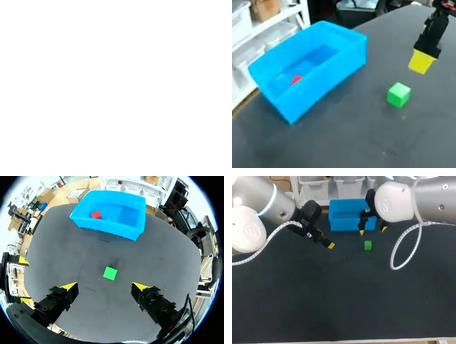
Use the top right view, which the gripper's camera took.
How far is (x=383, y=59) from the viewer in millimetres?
413

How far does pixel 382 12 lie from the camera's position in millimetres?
1279

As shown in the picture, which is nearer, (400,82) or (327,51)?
(400,82)

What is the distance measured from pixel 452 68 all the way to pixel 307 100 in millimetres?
347

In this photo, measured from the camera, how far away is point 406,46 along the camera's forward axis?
44.9cm

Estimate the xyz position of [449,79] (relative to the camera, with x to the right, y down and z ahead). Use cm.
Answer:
(23.8, -1.7, 34.0)

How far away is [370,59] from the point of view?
1.362 feet

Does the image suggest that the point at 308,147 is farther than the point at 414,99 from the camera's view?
No

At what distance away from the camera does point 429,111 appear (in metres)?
0.286

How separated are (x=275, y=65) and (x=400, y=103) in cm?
30.3

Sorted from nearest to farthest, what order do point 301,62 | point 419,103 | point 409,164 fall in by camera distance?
point 409,164 → point 419,103 → point 301,62

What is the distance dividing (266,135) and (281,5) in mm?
1455

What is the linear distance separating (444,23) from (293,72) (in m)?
0.351

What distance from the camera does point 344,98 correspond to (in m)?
0.336

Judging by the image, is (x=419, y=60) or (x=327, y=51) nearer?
(x=419, y=60)

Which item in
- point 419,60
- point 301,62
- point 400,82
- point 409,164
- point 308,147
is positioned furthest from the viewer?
point 301,62

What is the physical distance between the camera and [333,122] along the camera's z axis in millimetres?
299

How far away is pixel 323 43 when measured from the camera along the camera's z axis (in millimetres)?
481

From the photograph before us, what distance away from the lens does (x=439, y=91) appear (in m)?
0.317

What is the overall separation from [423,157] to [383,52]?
0.938 feet

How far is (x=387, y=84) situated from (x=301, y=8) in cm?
132.3

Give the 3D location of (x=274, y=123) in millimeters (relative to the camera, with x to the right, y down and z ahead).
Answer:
(-143, 70, 319)

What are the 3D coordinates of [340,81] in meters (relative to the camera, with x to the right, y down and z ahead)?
(-0.007, -0.006, 0.367)
